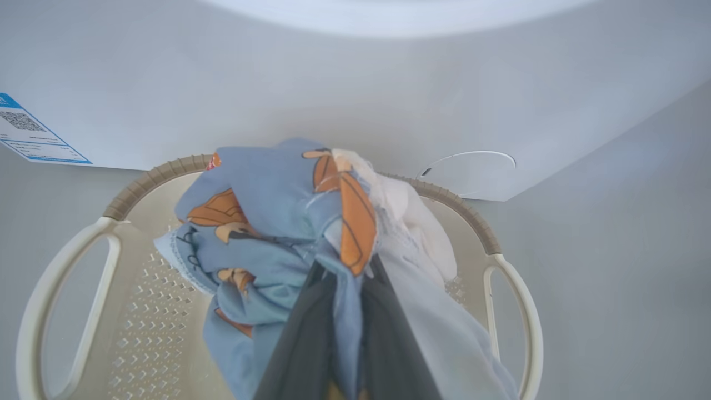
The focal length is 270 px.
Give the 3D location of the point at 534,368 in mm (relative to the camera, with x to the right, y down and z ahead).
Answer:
(117, 115, 169)

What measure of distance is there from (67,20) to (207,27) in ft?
0.269

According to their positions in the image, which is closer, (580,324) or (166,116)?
(166,116)

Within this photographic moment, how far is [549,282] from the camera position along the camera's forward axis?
38.4cm

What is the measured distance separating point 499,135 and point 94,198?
0.452 metres

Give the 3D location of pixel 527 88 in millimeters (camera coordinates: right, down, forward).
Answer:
(140, -82, 215)

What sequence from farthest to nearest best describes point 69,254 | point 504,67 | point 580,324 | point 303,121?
1. point 580,324
2. point 303,121
3. point 504,67
4. point 69,254

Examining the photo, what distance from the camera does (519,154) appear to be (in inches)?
12.29

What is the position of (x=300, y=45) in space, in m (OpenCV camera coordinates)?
(-0.034, -0.094, 0.177)

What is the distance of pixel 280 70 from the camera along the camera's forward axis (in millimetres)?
195

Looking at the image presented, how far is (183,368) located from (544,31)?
395 millimetres

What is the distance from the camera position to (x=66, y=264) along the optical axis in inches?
5.97

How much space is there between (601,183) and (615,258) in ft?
0.477

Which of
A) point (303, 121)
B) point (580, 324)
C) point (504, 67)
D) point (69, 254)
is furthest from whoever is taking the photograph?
point (580, 324)

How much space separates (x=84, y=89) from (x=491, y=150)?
375 millimetres

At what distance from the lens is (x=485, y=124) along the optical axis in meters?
0.258

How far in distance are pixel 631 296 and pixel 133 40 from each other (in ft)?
2.226

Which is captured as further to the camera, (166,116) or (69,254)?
(166,116)

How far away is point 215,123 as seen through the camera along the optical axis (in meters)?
0.246

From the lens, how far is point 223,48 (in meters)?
0.177

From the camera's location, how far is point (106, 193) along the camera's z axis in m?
0.310

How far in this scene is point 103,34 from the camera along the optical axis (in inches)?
6.34

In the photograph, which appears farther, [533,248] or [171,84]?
[533,248]
